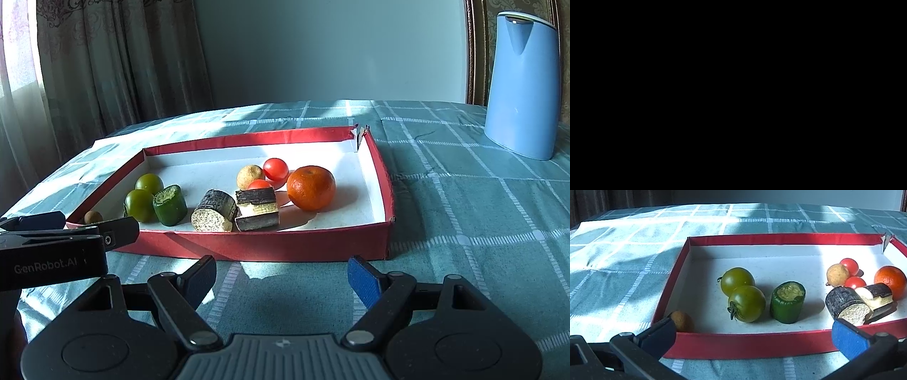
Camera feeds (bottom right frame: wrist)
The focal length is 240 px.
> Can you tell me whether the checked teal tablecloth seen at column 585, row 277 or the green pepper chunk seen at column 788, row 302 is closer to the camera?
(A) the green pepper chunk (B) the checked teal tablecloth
A
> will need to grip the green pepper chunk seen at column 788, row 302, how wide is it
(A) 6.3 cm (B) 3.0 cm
B
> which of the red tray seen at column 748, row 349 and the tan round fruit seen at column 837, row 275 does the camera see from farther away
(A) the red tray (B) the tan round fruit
B
